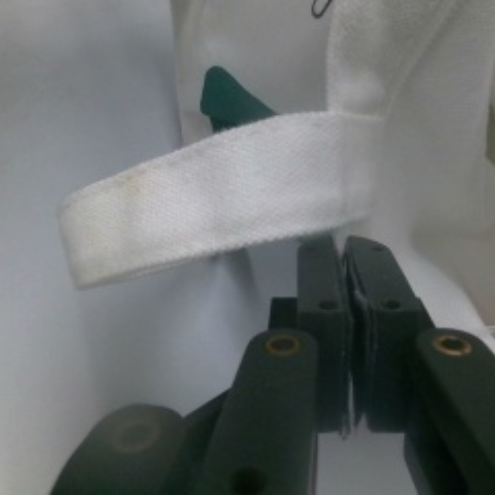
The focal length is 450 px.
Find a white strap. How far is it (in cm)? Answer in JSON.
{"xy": [269, 182], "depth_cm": 8.4}
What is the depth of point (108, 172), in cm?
26.1
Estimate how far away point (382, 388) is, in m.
0.078
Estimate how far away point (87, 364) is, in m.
0.201
